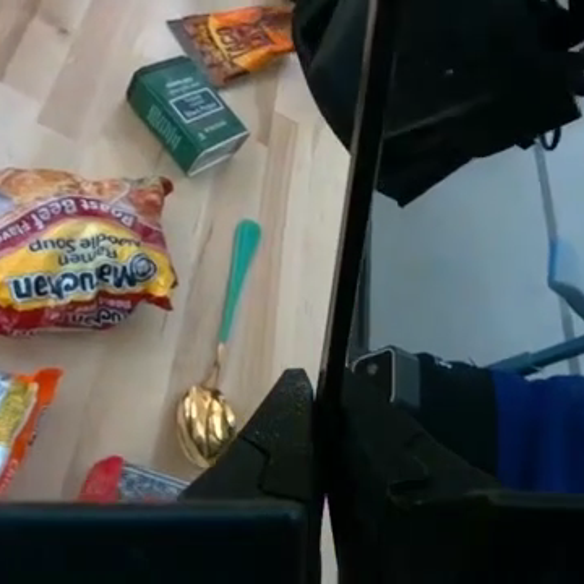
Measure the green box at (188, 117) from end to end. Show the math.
Actual size ≈ 8.8 cm
Endpoints: (147, 66), (222, 159)
Apparent size = √((222 - 147)² + (159 - 66)²) = 119 px
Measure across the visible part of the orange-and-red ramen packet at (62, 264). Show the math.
Actual size ≈ 9.9 cm
Endpoints: (55, 170), (67, 329)
Apparent size = √((67 - 55)² + (329 - 170)²) = 159 px
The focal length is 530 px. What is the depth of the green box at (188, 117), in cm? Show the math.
Depth = focal length · actual size / apparent size = 530 · 8.8 / 119 = 39.2 cm
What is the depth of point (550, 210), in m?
2.369
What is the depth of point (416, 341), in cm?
162.2
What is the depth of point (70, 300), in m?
0.289
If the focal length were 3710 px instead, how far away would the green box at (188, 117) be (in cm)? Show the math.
Depth = focal length · actual size / apparent size = 3710 · 8.8 / 119 = 274.4 cm
